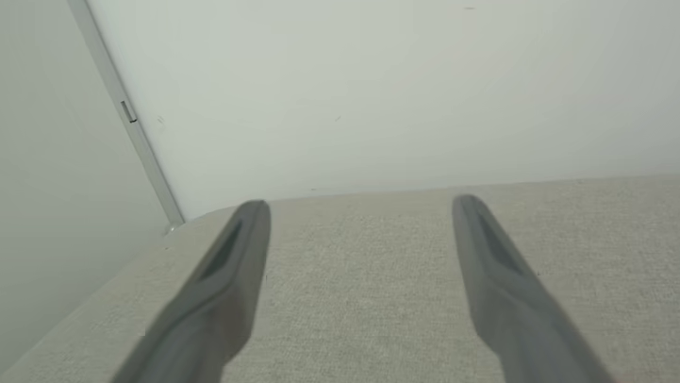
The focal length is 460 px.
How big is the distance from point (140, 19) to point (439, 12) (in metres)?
0.462

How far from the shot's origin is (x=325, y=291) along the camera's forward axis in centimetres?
36.1

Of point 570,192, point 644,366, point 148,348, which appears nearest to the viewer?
point 148,348

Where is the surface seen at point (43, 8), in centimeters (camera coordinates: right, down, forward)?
(-41.9, -26.1, 67.4)

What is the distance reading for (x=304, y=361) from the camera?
0.300 m

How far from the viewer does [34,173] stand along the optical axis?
0.674 metres

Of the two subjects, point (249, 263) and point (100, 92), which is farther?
point (100, 92)

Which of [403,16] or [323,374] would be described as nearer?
[323,374]

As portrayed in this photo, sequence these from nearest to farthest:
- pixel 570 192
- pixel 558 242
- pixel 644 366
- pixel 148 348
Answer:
1. pixel 148 348
2. pixel 644 366
3. pixel 558 242
4. pixel 570 192

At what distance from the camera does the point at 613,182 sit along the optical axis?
0.401 m

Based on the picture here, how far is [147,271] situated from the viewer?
48.8 cm

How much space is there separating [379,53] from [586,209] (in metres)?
0.353

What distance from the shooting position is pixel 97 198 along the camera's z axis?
30.19 inches

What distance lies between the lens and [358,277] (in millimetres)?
365

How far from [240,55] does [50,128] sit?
29.0 centimetres

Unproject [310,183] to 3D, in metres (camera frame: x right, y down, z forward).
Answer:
(-0.046, -0.014, 0.762)

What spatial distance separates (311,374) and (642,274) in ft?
0.727

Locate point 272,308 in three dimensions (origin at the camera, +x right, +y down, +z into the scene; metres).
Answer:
(-0.051, 0.088, 0.360)

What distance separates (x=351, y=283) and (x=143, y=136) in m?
0.617

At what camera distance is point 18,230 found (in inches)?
25.86

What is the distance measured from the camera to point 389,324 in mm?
307

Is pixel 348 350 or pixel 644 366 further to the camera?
pixel 348 350

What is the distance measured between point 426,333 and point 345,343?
0.053 meters
